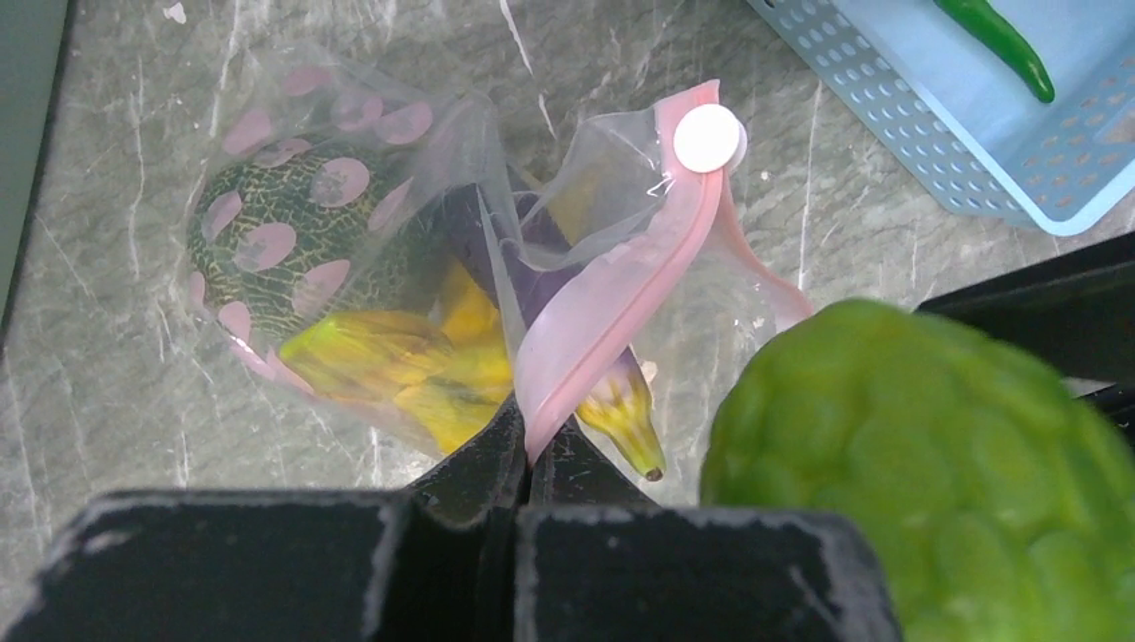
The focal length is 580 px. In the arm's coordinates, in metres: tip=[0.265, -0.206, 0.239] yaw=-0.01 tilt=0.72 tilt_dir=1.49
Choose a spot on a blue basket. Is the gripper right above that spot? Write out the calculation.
Blue basket: pixel (1023, 161)
Spot straight below the gripper: (534, 291)
Error right in the picture: about 0.292 m
Error up in the picture: about 0.085 m
Picture right, in the arm's axes = (cos(yaw), sin(yaw)) = (cos(-0.01), sin(-0.01)) = (1.000, -0.010)
Picture up, in the arm's axes = (-sin(yaw), cos(yaw)) = (0.010, 1.000)
Move = error right * picture right + error up * picture up = 0.292 * (1.000, -0.010) + 0.085 * (0.010, 1.000) = (0.293, 0.082) m
Target = tip + move = (0.265, -0.206) + (0.293, 0.082) = (0.558, -0.124) m
Distance to move = sqrt(0.293^2 + 0.082^2) = 0.304 m
Lined up (within 0.02 m)? 0.304 >= 0.02, so no
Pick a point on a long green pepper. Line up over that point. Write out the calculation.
Long green pepper: pixel (1007, 34)
Spot straight below the gripper: (534, 291)
Error right in the picture: about 0.274 m
Error up in the picture: about 0.157 m
Picture right, in the arm's axes = (cos(yaw), sin(yaw)) = (cos(-0.01), sin(-0.01)) = (1.000, -0.010)
Picture up, in the arm's axes = (-sin(yaw), cos(yaw)) = (0.010, 1.000)
Move = error right * picture right + error up * picture up = 0.274 * (1.000, -0.010) + 0.157 * (0.010, 1.000) = (0.276, 0.154) m
Target = tip + move = (0.265, -0.206) + (0.276, 0.154) = (0.541, -0.052) m
Distance to move = sqrt(0.276^2 + 0.154^2) = 0.316 m
Lined up already (within 0.02 m)? 0.316 >= 0.02, so no
